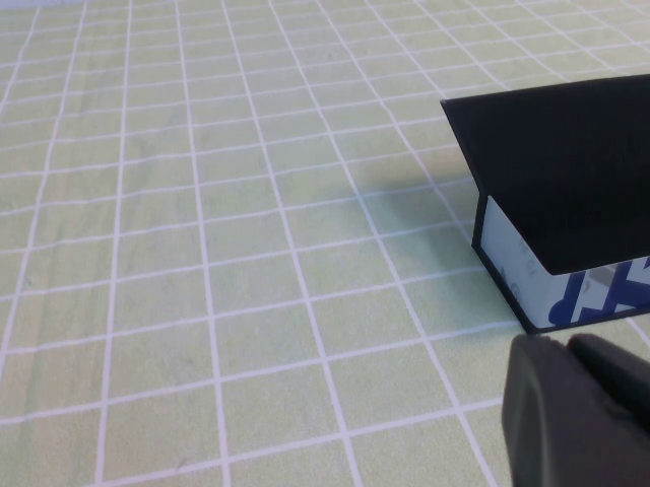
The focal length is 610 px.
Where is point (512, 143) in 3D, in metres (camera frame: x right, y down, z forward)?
(0.091, -0.051, 0.293)

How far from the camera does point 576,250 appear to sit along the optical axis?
0.933 ft

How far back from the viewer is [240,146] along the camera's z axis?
426 mm

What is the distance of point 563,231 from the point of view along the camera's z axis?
287 mm

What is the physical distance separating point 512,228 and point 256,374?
13.3 cm

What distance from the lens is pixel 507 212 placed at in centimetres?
28.7

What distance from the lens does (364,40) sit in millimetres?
559

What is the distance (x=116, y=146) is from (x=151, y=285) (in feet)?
0.510

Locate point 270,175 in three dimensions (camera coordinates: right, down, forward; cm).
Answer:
(-3.3, -4.9, 39.6)

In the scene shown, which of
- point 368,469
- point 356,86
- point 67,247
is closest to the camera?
point 368,469

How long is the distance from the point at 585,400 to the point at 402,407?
174 millimetres

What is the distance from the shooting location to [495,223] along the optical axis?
0.965 ft

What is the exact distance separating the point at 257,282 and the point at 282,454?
10.1cm

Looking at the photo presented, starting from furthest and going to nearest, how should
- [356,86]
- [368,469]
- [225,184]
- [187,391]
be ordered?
[356,86]
[225,184]
[187,391]
[368,469]

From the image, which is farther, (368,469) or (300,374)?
(300,374)

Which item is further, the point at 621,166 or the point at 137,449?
the point at 621,166

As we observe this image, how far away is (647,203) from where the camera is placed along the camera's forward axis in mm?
292

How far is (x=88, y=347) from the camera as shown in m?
0.289

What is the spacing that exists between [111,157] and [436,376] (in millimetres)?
275

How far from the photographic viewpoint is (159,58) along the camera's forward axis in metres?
0.550

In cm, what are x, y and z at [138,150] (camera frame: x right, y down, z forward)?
(-12.7, -7.0, 42.7)

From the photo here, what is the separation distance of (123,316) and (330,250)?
0.368ft
